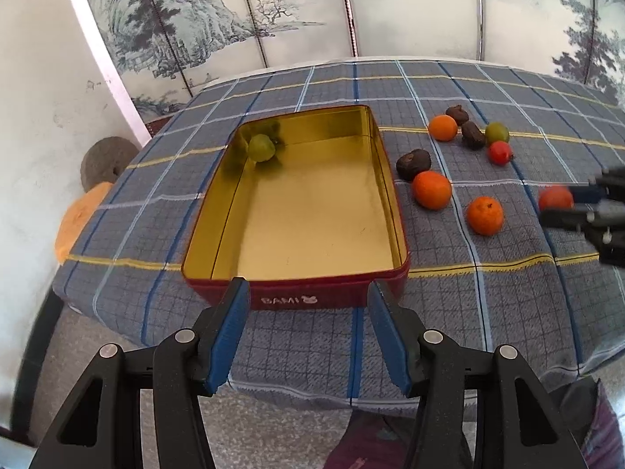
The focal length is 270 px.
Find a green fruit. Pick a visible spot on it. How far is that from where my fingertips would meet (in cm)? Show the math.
Where the fingertips would meet: pixel (306, 283), depth: about 13.1 cm
Green fruit: pixel (261, 150), depth: about 34.0 cm
Forward = object depth - fingertip depth = 34.0 - 13.1 = 20.9 cm
Right of the fingertips: about -5.9 cm
Down from the fingertips: about -11.6 cm
Total distance = sqrt(forward^2 + right^2 + down^2) = sqrt(20.9^2 + (-5.9)^2 + (-11.6)^2) = 24.6 cm
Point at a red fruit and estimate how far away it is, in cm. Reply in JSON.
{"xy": [500, 154], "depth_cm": 25.8}
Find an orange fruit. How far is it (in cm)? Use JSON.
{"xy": [432, 190], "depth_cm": 23.2}
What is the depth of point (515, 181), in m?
0.249
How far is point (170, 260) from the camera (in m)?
0.276
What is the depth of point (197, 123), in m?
0.510
